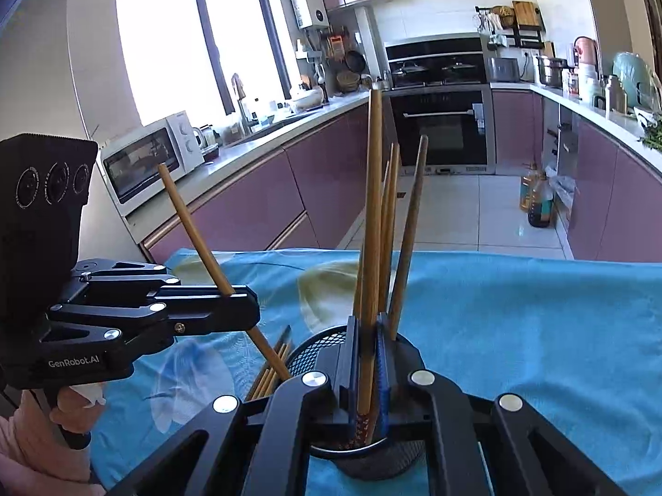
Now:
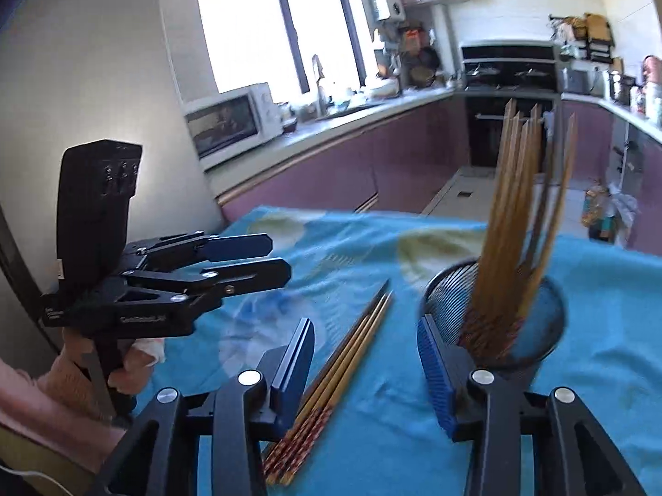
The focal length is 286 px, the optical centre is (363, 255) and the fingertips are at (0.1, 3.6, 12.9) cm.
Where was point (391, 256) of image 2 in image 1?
[293, 298]
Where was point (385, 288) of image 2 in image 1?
[285, 335]
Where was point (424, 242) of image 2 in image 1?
[325, 280]
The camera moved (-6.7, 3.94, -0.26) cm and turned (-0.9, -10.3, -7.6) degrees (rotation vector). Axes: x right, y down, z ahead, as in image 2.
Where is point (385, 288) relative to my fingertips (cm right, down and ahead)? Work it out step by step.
Match in image 1: (285, 335)
Lens distortion: too large to triangulate
Depth ≈ 32.4 cm
Right of the camera = (x - centre x) · depth / focal length = (385 - 363) · 32.4 / 286 = 2.5 cm
Down from the camera = (y - centre y) · depth / focal length = (288 - 255) · 32.4 / 286 = 3.7 cm
From the fingertips = (right, down, depth) - fingertips = (2.5, 3.7, 32.4) - (0.1, 3.6, 12.9) = (2.4, 0.1, 19.5) cm
Is that point where the fingertips would close? no
